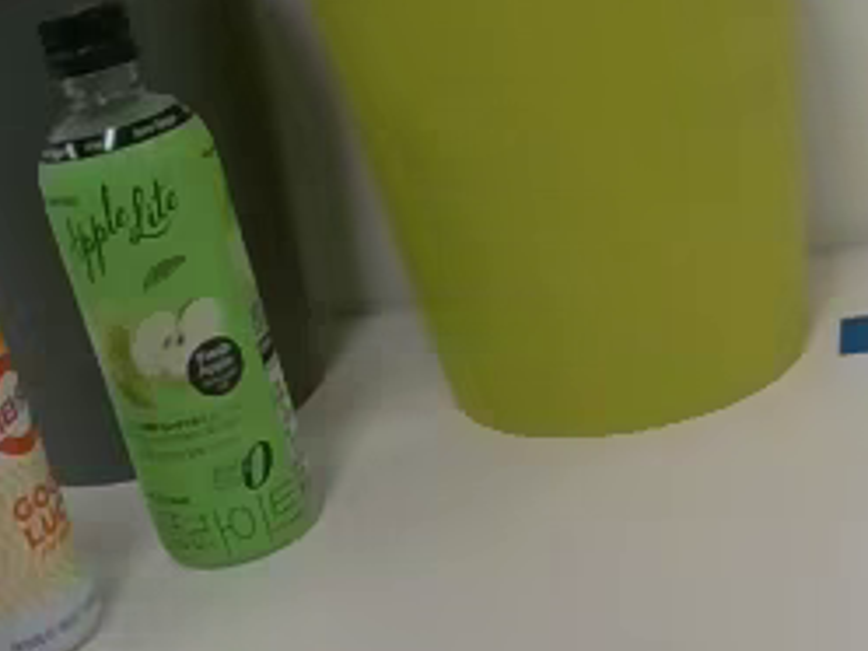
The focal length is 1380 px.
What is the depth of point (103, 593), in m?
0.519
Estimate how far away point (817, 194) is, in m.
0.655
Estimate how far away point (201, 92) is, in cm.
56.2
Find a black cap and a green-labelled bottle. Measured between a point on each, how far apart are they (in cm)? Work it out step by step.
Black cap: pixel (92, 40), depth ≈ 45.9 cm
Green-labelled bottle: pixel (152, 239), depth ≈ 46.7 cm
Gap across the image ≈ 6.9 cm
Depth gap = 46.7 - 45.9 = 0.8 cm
Total distance = √(gap across the image² + depth gap²) = √(6.9² + 0.8²) = 6.9 cm
